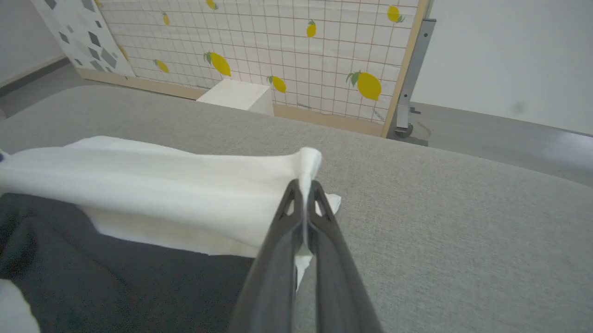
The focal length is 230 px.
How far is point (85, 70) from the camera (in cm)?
129.3
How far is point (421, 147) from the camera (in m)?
0.318
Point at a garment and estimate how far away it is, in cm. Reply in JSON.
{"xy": [102, 283], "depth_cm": 18.1}
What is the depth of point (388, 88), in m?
0.723
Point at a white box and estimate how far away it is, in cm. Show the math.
Location: (233, 94)
Endpoints: (209, 89), (271, 101)
Size in pixels = sqrt((271 - 209)^2 + (101 - 89)^2) = 63 px
True size: about 24.8 cm
Distance = focal length * true size / size in pixels = 230 * 24.8 / 63 = 90.5 cm
